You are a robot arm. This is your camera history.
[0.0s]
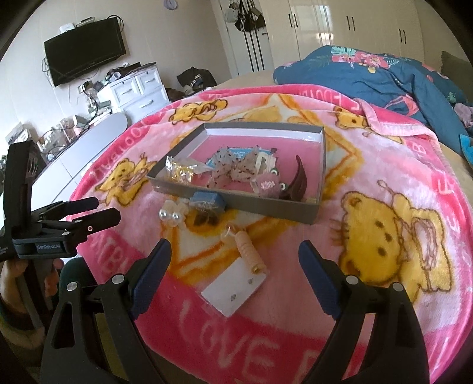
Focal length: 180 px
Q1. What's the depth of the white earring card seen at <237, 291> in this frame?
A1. 172 millimeters

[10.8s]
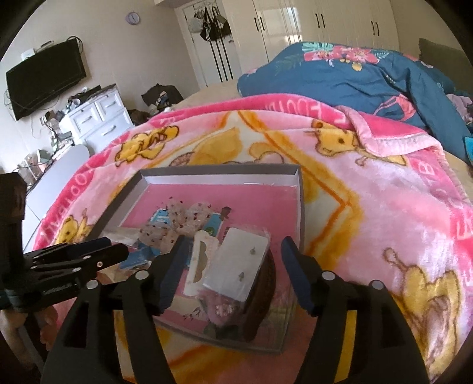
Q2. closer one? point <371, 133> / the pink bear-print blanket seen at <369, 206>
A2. the pink bear-print blanket seen at <369, 206>

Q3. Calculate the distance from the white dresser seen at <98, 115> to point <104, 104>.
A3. 116 millimeters

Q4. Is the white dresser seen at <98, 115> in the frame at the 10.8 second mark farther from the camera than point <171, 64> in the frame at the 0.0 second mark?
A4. no

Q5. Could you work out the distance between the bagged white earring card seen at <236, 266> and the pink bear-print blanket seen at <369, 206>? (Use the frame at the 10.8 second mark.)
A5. 191 millimeters

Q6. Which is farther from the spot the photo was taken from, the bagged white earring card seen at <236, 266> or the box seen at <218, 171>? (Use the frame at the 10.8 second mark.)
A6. the box

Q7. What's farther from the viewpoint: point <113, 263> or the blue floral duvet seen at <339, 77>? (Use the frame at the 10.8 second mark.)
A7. the blue floral duvet seen at <339, 77>

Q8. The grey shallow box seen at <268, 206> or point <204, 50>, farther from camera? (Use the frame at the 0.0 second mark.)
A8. point <204, 50>

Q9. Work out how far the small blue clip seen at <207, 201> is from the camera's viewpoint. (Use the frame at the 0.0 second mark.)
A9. 247 millimeters

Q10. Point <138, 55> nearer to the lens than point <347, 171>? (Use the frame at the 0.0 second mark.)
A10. no

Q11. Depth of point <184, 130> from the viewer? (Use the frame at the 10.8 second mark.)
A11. 526 millimeters

